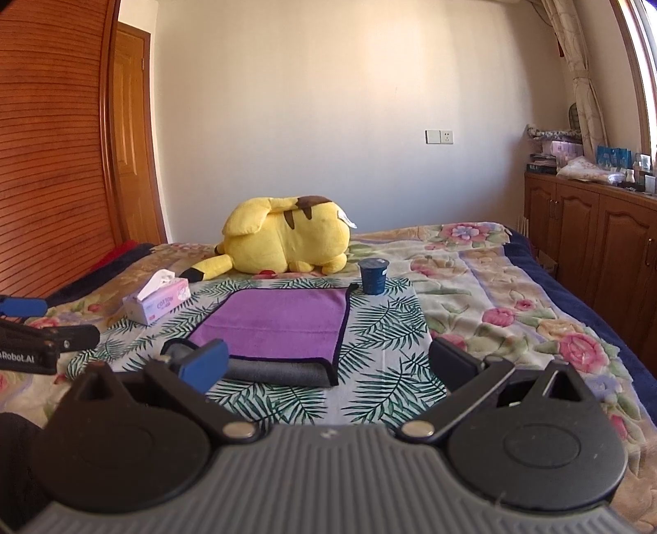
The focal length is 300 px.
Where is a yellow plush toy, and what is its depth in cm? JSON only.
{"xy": [299, 234], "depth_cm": 83.8}
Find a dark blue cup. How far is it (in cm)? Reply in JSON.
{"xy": [373, 268], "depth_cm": 62.7}
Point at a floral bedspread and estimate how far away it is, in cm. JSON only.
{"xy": [477, 301], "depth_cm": 60.7}
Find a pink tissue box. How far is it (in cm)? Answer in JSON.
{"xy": [147, 310], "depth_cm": 55.3}
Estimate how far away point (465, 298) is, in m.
0.628
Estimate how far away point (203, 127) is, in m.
1.718
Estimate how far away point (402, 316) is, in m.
0.548
